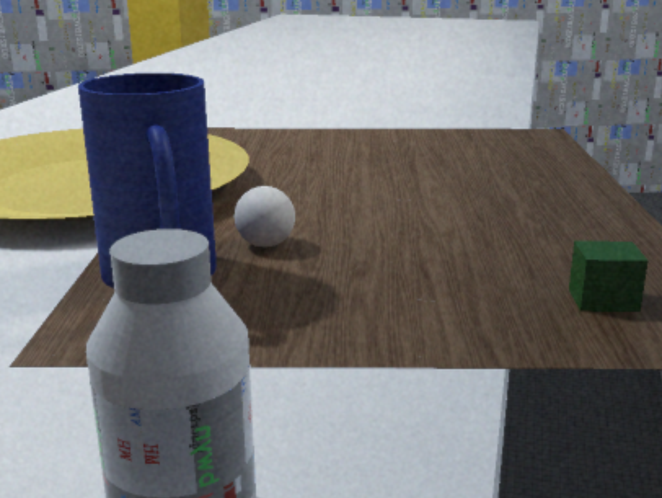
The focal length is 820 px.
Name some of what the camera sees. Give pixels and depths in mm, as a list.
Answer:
- mug (129, 157): 447 mm
- bottle (173, 407): 249 mm
- block (607, 276): 442 mm
- ball (264, 216): 520 mm

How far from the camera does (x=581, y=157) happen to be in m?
0.746

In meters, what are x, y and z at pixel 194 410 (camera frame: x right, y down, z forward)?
(-0.042, 0.050, 0.252)

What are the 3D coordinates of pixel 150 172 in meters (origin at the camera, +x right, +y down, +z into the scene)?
(-0.099, -0.042, 0.451)

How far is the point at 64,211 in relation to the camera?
0.601 meters

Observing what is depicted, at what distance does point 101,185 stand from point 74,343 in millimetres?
93

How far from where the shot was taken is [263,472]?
0.321 meters

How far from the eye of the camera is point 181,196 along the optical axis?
18.24 inches

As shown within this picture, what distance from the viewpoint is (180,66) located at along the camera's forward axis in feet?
4.030

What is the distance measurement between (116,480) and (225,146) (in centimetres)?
48.1

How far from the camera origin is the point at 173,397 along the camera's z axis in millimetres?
248

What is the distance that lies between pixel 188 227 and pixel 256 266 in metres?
0.059

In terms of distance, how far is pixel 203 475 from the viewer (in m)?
0.261

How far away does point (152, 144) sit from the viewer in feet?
1.389

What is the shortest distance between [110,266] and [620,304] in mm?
291
